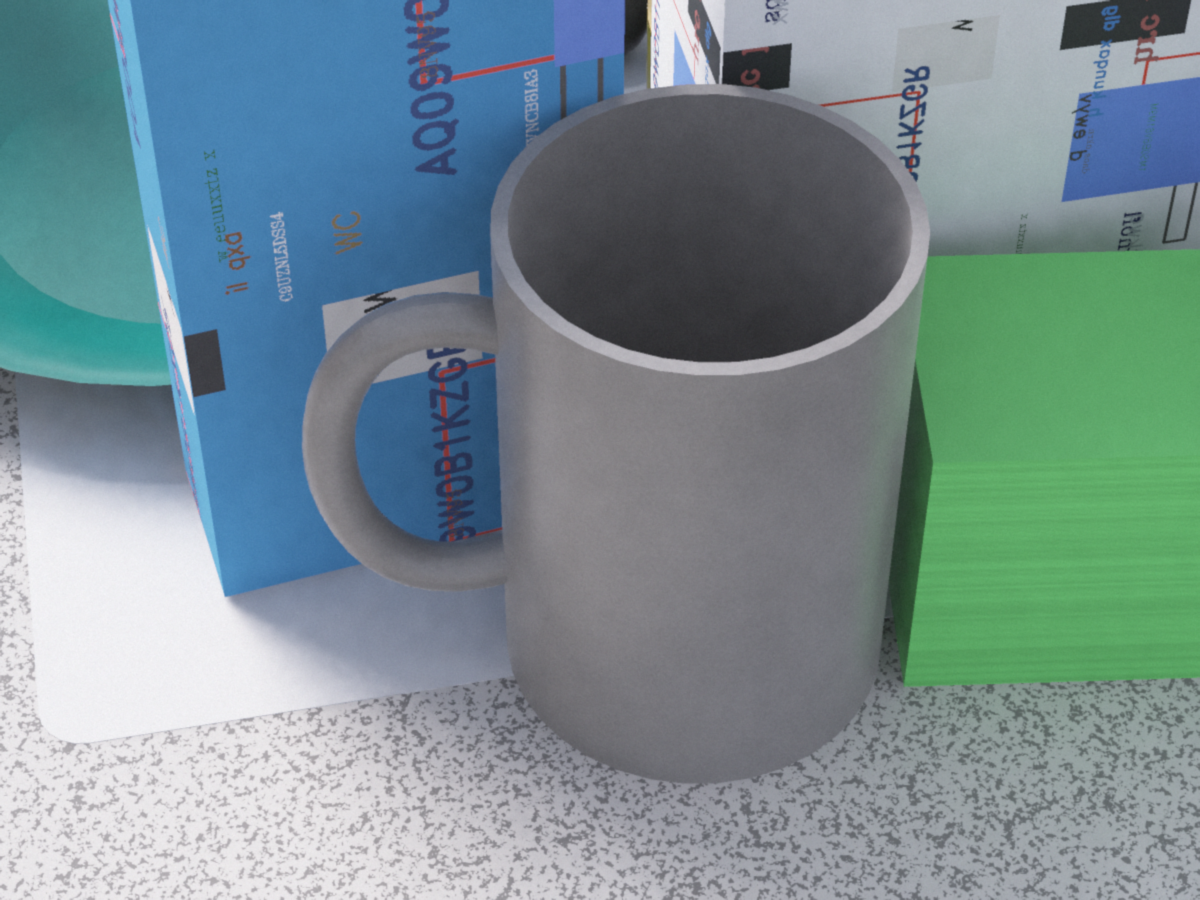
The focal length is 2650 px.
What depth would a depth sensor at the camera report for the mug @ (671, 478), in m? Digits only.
0.455
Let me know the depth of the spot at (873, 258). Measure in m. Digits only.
0.490
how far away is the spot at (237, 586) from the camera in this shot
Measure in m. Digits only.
0.548
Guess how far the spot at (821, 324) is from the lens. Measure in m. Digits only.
0.516
